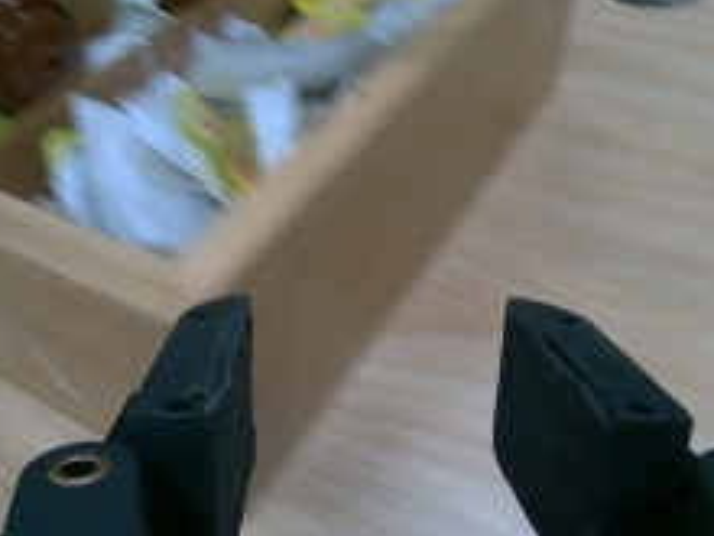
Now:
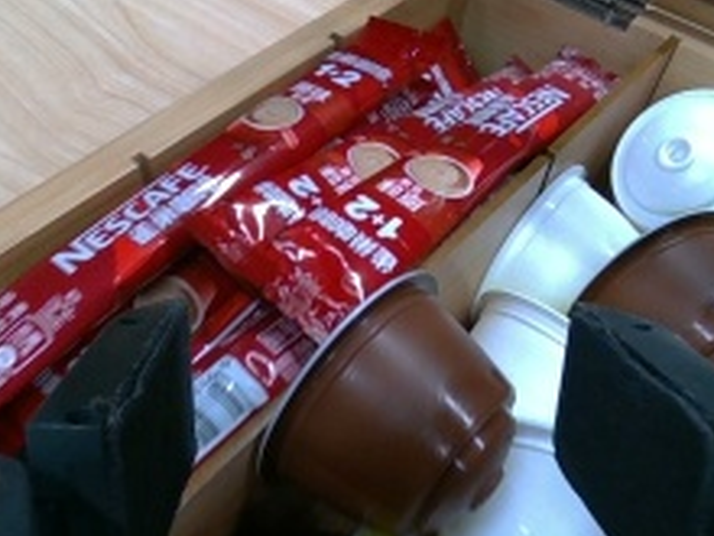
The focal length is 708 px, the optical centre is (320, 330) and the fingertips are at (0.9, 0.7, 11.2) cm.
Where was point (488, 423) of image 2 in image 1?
[32, 4]
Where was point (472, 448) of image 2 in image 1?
[20, 21]
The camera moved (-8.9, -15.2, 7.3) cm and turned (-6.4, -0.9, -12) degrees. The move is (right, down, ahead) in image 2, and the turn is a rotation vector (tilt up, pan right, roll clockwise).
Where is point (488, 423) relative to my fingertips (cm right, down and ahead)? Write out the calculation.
Match in image 1: (32, 4)
Lens distortion: small
With the camera's turn undone = (32, 4) rotated by (6.4, 0.9, 12) degrees = (113, -151)
Shift in y = -151 - 423 = -574 px
Pixels from centre = -151 - 330 = -481 px
Depth = (focal length × move down - pixels from centre × move ahead) / shift = (708 × (-15.2) - (-481) × 7.3) / (-574) = (-10761.6 - (-3511.3)) / (-574) = -7250.3 / (-574) = 12.6 cm
Right of the camera = (x - centre x) × depth / focal length = (488 - 320) × 12.6 / 708 = 3.0 cm
Down from the camera = (y - centre y) × depth / focal length = (423 - 330) × 12.6 / 708 = 1.7 cm
From the fingertips = (right, down, depth) - fingertips = (3.0, 1.7, 12.6) - (0.9, 0.7, 11.2) = (2.1, 1.0, 1.4) cm
Between the fingers? maybe
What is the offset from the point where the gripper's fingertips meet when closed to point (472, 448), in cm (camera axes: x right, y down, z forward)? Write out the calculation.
Match in image 1: (20, 21)
Lens distortion: small
With the camera's turn undone = (20, 21) rotated by (6.4, 0.9, 12) degrees = (98, -135)
Shift in y = -135 - 448 = -583 px
Pixels from centre = -135 - 330 = -465 px
Depth = (focal length × move down - pixels from centre × move ahead) / shift = (708 × (-15.2) - (-465) × 7.3) / (-583) = (-10761.6 - (-3394.5)) / (-583) = -7367.1 / (-583) = 12.6 cm
Right of the camera = (x - centre x) × depth / focal length = (472 - 320) × 12.6 / 708 = 2.7 cm
Down from the camera = (y - centre y) × depth / focal length = (448 - 330) × 12.6 / 708 = 2.1 cm
From the fingertips = (right, down, depth) - fingertips = (2.7, 2.1, 12.6) - (0.9, 0.7, 11.2) = (1.8, 1.4, 1.4) cm
Between the fingers? no
